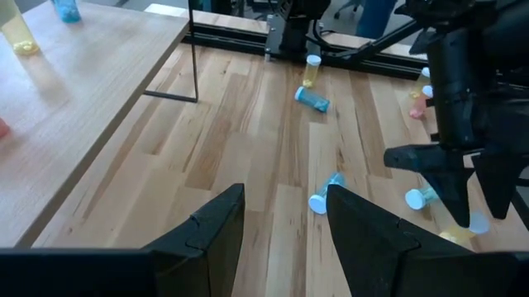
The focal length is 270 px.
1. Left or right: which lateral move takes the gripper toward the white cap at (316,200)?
right
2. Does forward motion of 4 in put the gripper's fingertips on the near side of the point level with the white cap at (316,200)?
Yes.
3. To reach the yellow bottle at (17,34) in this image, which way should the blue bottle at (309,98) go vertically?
up
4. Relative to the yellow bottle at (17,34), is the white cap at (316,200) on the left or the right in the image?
right
